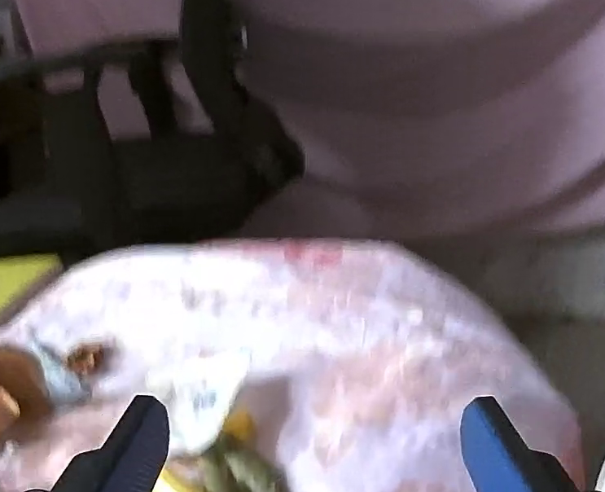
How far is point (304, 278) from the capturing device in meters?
0.314

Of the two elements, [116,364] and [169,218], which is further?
[169,218]

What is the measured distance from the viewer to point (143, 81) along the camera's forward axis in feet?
3.180

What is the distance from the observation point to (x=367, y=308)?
28.8 cm

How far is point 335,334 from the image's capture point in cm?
27.5

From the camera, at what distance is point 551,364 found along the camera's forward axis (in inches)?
39.56

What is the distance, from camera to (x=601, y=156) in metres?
0.887

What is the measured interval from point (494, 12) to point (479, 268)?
58.0 centimetres

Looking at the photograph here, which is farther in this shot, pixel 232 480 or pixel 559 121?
pixel 559 121

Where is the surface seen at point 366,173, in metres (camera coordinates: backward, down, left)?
(-1.020, -0.150, -0.132)

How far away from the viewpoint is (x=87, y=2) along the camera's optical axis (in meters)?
0.936

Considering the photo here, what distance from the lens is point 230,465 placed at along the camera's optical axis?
0.194 meters

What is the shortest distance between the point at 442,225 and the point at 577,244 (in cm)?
34.4

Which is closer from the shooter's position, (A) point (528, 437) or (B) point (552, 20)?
(A) point (528, 437)

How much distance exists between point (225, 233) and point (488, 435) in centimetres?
57.1

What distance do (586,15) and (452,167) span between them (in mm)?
437

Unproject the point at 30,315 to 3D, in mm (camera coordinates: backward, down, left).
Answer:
(-321, 48, 196)

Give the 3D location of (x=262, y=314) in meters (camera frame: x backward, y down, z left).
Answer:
(-0.293, 0.040, 0.024)

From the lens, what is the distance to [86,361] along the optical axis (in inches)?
10.73

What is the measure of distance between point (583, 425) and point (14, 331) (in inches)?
38.20

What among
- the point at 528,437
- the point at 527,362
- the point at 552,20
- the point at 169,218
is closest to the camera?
the point at 528,437

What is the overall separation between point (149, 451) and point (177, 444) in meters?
0.119

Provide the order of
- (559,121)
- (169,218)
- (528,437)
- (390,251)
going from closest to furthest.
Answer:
(528,437) < (390,251) < (169,218) < (559,121)
